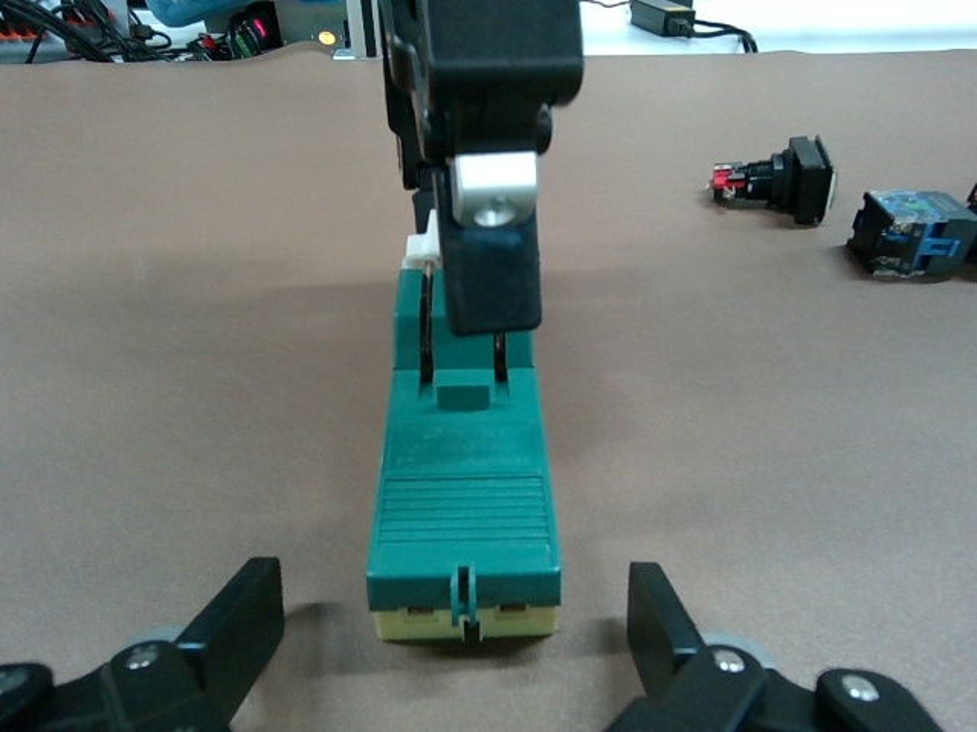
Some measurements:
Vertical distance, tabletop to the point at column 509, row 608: 0.016m
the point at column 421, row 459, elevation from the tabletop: 0.031m
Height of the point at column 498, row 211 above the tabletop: 0.094m
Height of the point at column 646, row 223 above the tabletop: 0.000m
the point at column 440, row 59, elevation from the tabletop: 0.123m
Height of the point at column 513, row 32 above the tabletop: 0.126m
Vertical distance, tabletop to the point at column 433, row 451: 0.031m
